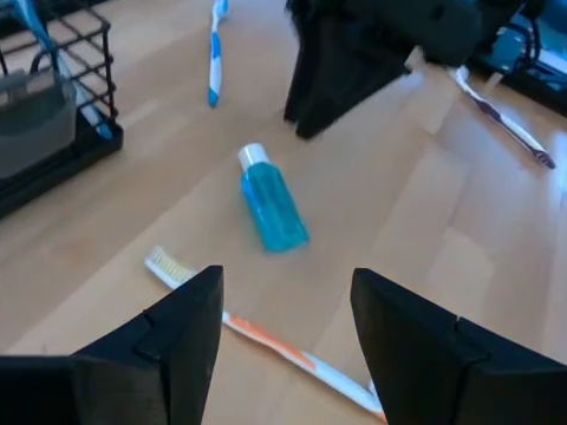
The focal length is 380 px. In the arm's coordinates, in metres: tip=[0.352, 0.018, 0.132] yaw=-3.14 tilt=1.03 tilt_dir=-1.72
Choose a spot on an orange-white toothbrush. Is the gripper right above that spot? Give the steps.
Orange-white toothbrush: pixel (261, 338)
Going straight down, the gripper lands at: (211, 398)
Gap right in the image ≈ 0.028 m
Gap up in the image ≈ 0.035 m
Image right, in the arm's axes = (cos(yaw), sin(yaw)) = (cos(-3.14), sin(-3.14)) = (-1.000, -0.002)
Image up, in the arm's axes = (-sin(yaw), cos(yaw)) = (0.002, -1.000)
Move = gap right * image right + gap up * image up = 0.028 * (-1.000, -0.002) + 0.035 * (0.002, -1.000) = (-0.028, -0.035) m
Target = tip + move = (0.352, 0.018) + (-0.028, -0.035) = (0.324, -0.017) m
Distance to move = sqrt((-0.028)^2 + (-0.035)^2) = 0.045 m
Lined up (within 0.02 m)? 0.045 >= 0.02, so no
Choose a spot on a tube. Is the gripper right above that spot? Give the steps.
Tube: pixel (269, 206)
Going straight down, the gripper lands at: (211, 398)
Gap right in the image ≈ 0.032 m
Gap up in the image ≈ 0.130 m
Image right, in the arm's axes = (cos(yaw), sin(yaw)) = (cos(-3.14), sin(-3.14)) = (-1.000, -0.002)
Image up, in the arm's axes = (-sin(yaw), cos(yaw)) = (0.002, -1.000)
Move = gap right * image right + gap up * image up = 0.032 * (-1.000, -0.002) + 0.130 * (0.002, -1.000) = (-0.032, -0.130) m
Target = tip + move = (0.352, 0.018) + (-0.032, -0.130) = (0.320, -0.112) m
Distance to move = sqrt((-0.032)^2 + (-0.130)^2) = 0.134 m
Lined up (within 0.02 m)? 0.134 >= 0.02, so no
